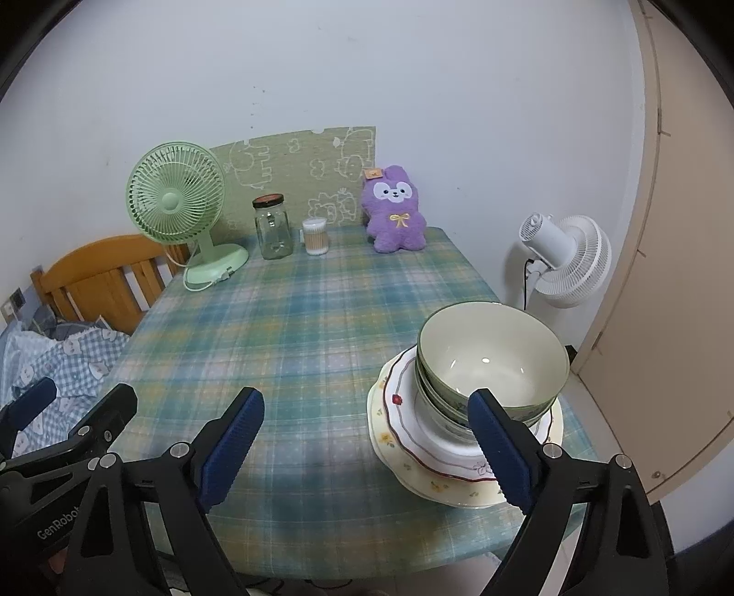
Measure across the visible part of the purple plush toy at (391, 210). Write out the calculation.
Physical span ~ 11.5 cm
Opposite edges: (368, 215), (418, 205)
Apparent span = sqrt((418 - 368)**2 + (215 - 205)**2) = 51 px
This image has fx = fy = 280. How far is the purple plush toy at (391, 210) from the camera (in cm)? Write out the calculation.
Depth = focal length * physical span / apparent span = 280 * 11.5 / 51 = 63.1 cm
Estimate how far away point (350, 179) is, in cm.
64.8
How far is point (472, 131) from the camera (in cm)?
58.6
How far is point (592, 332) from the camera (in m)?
1.009
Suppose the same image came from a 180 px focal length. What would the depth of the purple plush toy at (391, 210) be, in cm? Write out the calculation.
Depth = focal length * physical span / apparent span = 180 * 11.5 / 51 = 40.6 cm
